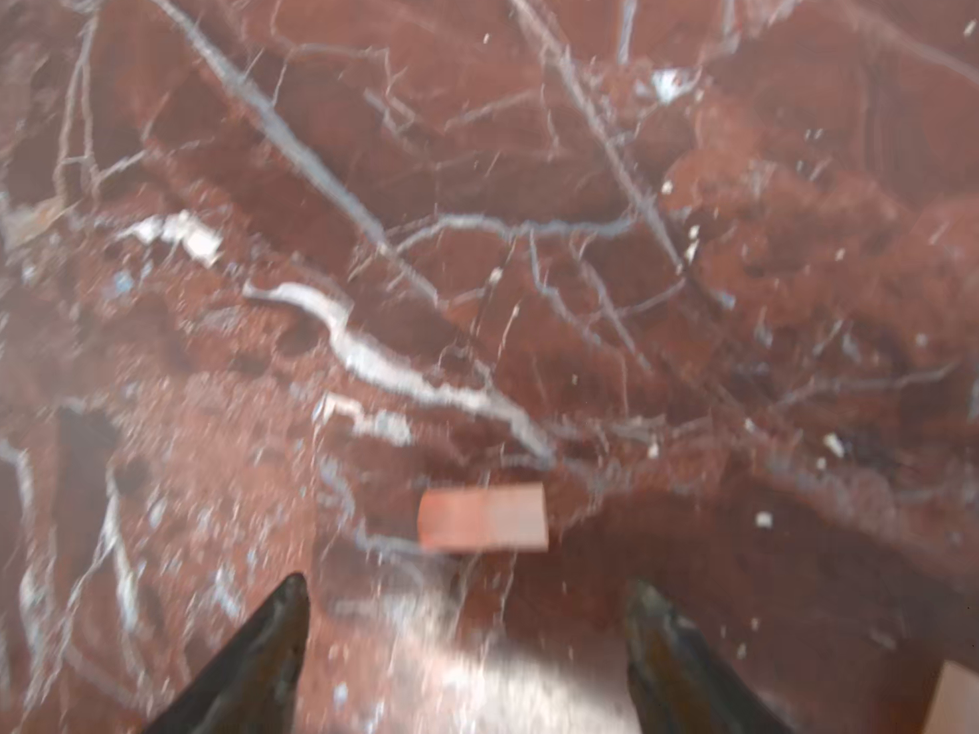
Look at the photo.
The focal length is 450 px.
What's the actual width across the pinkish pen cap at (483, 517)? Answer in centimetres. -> Probably around 1.8 centimetres.
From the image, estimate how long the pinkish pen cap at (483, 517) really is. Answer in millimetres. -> around 40 millimetres
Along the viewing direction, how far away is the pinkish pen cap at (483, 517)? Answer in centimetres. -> Depth: 13.1 centimetres.
